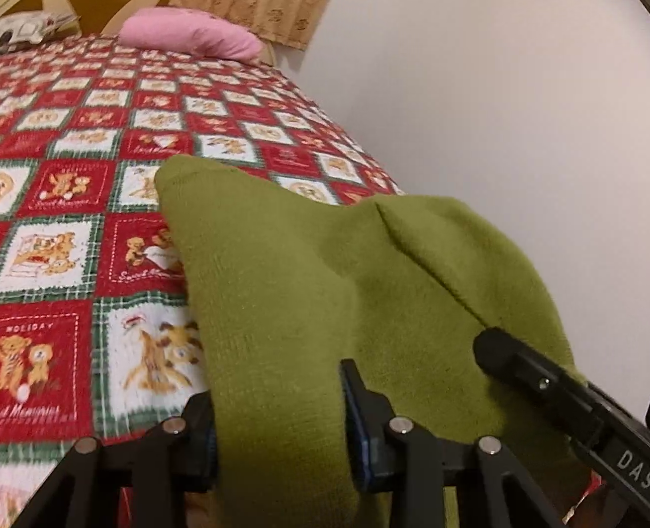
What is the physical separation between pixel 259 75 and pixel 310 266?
975mm

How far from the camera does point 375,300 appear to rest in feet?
0.498

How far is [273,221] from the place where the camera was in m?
0.153

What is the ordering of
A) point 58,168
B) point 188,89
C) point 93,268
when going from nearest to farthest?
1. point 93,268
2. point 58,168
3. point 188,89

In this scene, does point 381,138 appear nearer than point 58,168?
No

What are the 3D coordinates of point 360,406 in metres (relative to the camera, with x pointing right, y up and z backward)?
(0.012, -0.042, -0.084)

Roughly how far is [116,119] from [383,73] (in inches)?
67.60

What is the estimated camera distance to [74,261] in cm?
16.7

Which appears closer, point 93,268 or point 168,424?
point 168,424

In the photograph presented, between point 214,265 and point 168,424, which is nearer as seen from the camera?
point 168,424

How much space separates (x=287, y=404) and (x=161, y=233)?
20.3 cm

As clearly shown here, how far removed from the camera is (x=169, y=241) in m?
0.223

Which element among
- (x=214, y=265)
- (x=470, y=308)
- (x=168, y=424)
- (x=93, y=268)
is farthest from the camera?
(x=93, y=268)

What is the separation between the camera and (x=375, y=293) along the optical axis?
0.506 ft

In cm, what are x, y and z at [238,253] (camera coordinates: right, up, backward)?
(-3.5, 0.4, -12.1)

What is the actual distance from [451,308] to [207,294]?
0.369 ft

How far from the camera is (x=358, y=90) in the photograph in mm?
1783

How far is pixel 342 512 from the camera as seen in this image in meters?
0.064

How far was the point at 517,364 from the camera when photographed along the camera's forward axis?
0.104 meters

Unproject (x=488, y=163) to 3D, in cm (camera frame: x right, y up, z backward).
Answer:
(73.0, 45.1, -116.5)

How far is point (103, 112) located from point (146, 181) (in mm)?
221

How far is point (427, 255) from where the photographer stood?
0.158m

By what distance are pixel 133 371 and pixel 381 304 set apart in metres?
0.141
